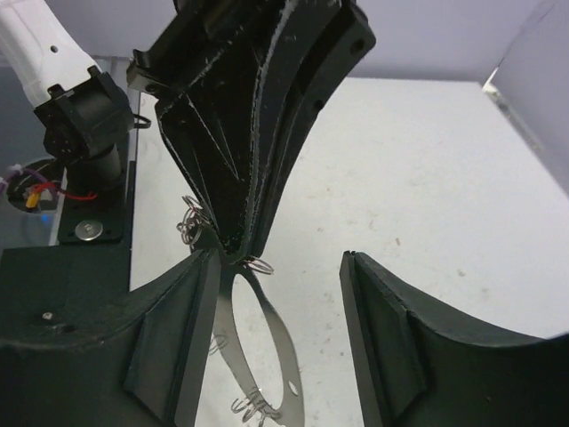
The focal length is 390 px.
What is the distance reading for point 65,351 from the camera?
0.048 metres

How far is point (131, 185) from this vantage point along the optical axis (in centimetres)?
51.7

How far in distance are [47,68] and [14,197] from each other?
0.608 ft

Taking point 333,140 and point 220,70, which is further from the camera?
point 333,140

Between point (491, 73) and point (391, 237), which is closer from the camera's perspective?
point (391, 237)

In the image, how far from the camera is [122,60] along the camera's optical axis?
2.204ft

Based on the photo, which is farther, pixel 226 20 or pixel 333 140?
pixel 333 140

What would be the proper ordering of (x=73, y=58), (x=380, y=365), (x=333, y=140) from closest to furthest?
(x=380, y=365) → (x=73, y=58) → (x=333, y=140)

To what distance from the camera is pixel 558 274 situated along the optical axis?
54.4 centimetres

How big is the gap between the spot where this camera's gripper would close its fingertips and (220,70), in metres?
0.087

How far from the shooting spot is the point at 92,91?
0.396m

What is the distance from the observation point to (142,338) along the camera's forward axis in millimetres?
73

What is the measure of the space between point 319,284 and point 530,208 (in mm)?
400

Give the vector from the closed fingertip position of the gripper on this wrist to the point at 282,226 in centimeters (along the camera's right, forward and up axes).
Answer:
(-0.1, 36.5, 0.1)

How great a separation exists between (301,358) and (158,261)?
19.7 cm

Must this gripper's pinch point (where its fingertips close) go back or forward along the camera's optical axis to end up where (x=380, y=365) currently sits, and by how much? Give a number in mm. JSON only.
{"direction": "back", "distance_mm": 55}

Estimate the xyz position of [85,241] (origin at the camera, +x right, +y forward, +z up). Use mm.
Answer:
(-230, 447, -32)

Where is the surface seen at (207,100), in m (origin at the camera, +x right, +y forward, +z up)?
(-0.035, 0.176, 0.052)

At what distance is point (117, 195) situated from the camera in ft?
1.613

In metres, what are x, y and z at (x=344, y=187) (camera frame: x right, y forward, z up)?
(0.090, 0.578, 0.039)

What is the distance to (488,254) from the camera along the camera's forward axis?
21.42 inches

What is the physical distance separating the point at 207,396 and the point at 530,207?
0.567 meters

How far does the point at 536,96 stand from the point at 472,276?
1.532 ft

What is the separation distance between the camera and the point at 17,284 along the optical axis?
40.4 centimetres

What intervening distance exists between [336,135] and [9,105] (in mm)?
503

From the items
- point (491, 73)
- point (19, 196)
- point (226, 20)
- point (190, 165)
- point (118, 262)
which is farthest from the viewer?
point (491, 73)

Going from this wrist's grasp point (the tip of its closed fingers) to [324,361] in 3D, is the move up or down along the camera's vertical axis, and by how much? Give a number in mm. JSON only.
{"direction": "down", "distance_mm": 140}
